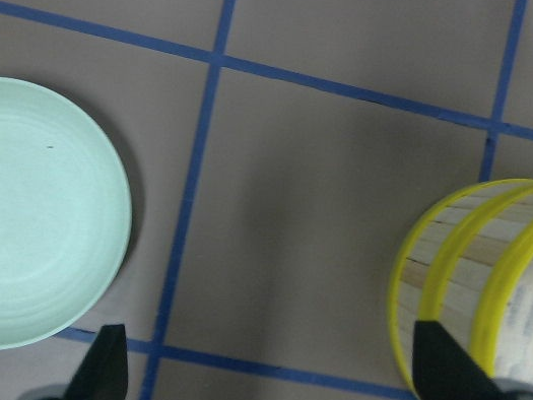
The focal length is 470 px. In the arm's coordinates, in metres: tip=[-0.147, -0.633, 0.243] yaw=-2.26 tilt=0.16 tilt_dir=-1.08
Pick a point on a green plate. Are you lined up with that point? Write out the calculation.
Green plate: pixel (16, 194)
Going straight down, the gripper lands at: (228, 244)
Error right in the picture ≈ -0.173 m
Error up in the picture ≈ 0.044 m
Picture right, in the arm's axes = (cos(yaw), sin(yaw)) = (cos(-2.26), sin(-2.26)) = (-0.636, -0.772)
Picture up, in the arm's axes = (-sin(yaw), cos(yaw)) = (0.772, -0.636)
Move = error right × picture right + error up × picture up = -0.173 × (-0.636, -0.772) + 0.044 × (0.772, -0.636) = (0.144, 0.106) m
Target = tip + move = (-0.147, -0.633) + (0.144, 0.106) = (-0.003, -0.527) m
Length of the move = √(0.144² + 0.106²) = 0.179 m
Lined up (within 0.02 m)? 0.179 ≥ 0.02, so no
